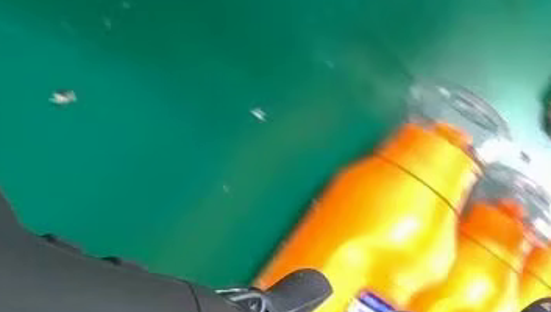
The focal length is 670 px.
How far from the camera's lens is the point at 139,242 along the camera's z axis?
31.6cm

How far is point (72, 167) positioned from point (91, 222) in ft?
0.090

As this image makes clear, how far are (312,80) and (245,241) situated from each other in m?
0.089

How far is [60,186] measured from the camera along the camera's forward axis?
0.932 feet

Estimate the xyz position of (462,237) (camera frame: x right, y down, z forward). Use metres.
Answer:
(0.120, 0.053, 0.417)

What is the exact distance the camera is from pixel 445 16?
0.368 m

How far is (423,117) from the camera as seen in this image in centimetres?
38.3

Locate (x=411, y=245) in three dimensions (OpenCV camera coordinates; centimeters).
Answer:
(6.9, 4.6, 33.5)

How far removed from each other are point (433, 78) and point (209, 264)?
0.533 feet

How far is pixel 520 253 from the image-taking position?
429mm

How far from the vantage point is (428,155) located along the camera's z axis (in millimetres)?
344

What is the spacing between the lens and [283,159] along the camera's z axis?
343 millimetres

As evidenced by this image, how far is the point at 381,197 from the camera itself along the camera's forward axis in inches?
13.19

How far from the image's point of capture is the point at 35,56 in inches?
10.12

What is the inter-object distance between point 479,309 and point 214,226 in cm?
18.4

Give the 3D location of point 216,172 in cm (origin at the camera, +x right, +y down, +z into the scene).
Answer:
(-2.6, 0.8, 32.3)

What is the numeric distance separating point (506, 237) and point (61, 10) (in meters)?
0.298

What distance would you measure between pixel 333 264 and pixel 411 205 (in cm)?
4.9
